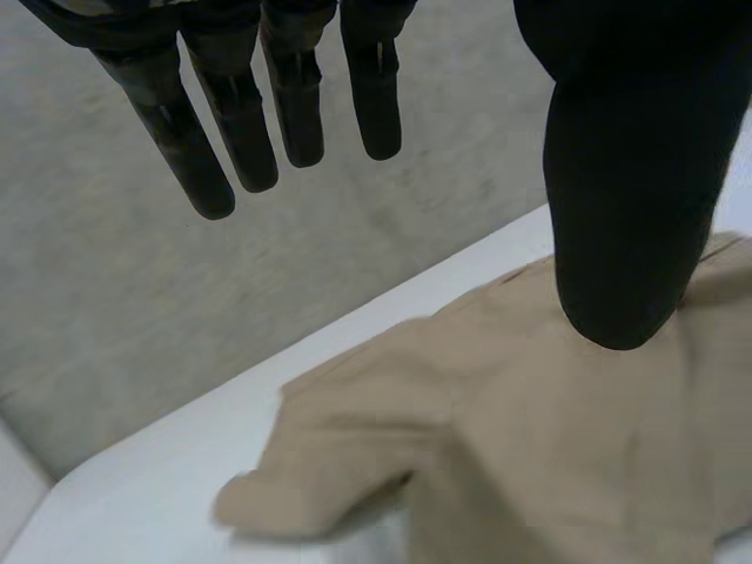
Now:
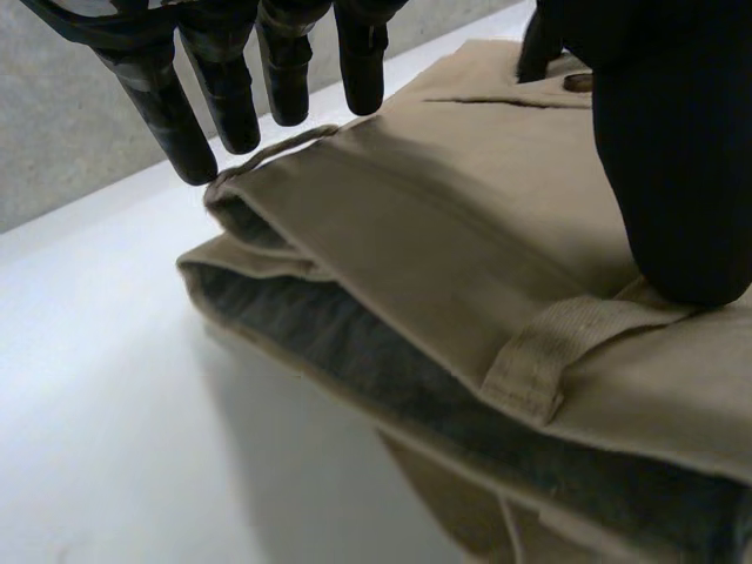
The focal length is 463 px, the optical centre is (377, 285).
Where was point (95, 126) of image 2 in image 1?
[333, 276]
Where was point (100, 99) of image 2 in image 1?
[337, 256]
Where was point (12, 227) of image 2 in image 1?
[275, 352]
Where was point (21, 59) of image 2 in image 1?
[293, 237]
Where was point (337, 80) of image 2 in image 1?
[512, 220]
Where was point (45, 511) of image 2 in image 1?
out of view
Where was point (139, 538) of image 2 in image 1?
out of view
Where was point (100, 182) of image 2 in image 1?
[333, 316]
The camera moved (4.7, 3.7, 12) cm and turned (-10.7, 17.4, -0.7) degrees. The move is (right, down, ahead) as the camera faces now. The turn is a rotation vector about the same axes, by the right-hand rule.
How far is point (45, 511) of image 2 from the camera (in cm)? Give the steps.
Same point in image 1: out of view, so can't triangulate
Estimated depth ≈ 24.3 cm
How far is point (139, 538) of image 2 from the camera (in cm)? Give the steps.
Same point in image 1: out of view, so can't triangulate
Estimated depth ≈ 22.5 cm
